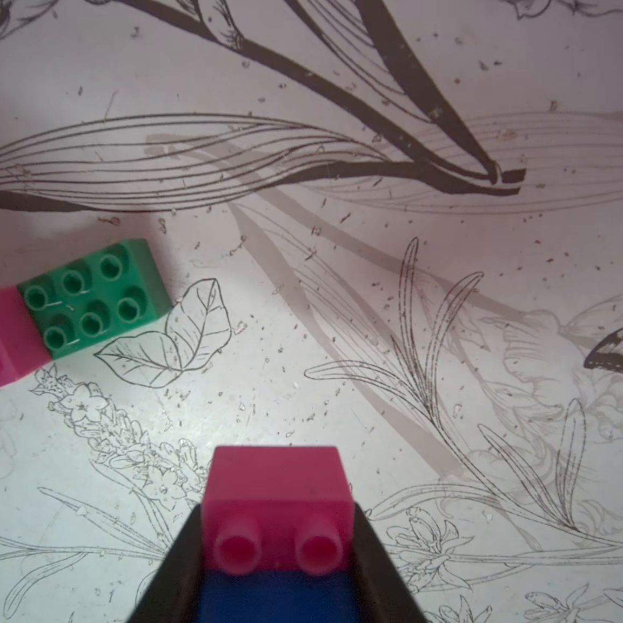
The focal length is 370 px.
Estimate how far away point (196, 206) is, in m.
0.154
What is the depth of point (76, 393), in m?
0.174
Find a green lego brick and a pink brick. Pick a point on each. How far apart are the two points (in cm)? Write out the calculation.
Green lego brick: at (102, 295), depth: about 14.3 cm
Pink brick: at (279, 505), depth: about 7.1 cm
Gap across the image: about 8.0 cm
Depth gap = 14.3 - 7.1 = 7.2 cm
Straight-line distance = sqrt(gap across the image^2 + depth gap^2) = sqrt(8.0^2 + 7.2^2) = 10.8 cm
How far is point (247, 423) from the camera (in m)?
0.172
